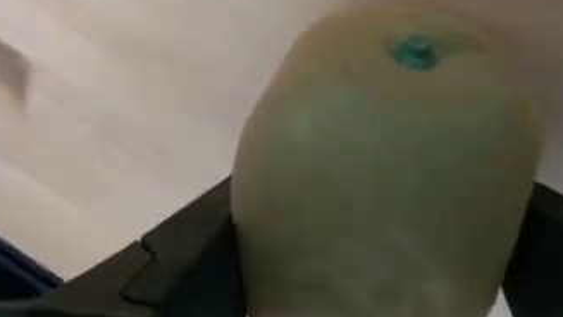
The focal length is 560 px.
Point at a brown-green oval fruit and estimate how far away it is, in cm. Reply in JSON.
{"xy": [386, 161], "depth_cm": 7.1}
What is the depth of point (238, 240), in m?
0.084
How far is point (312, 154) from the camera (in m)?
0.072
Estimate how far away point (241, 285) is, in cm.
8.8
